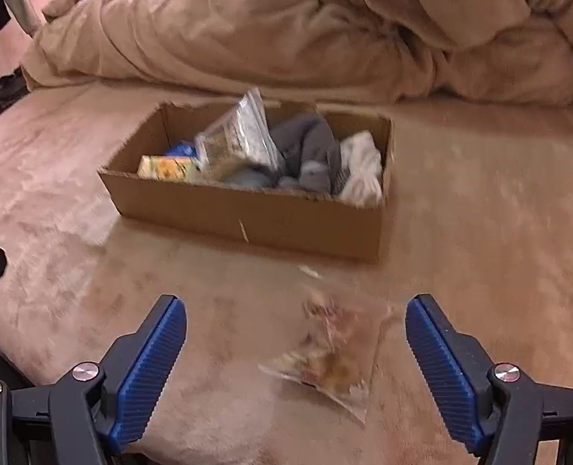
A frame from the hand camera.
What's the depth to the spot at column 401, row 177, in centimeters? 35.8
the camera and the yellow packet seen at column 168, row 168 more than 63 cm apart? No
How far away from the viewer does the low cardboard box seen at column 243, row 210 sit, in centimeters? 28.1
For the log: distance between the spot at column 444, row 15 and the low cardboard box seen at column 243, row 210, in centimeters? 33.3
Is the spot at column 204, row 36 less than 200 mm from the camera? No
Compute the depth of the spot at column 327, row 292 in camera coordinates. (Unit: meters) 0.280
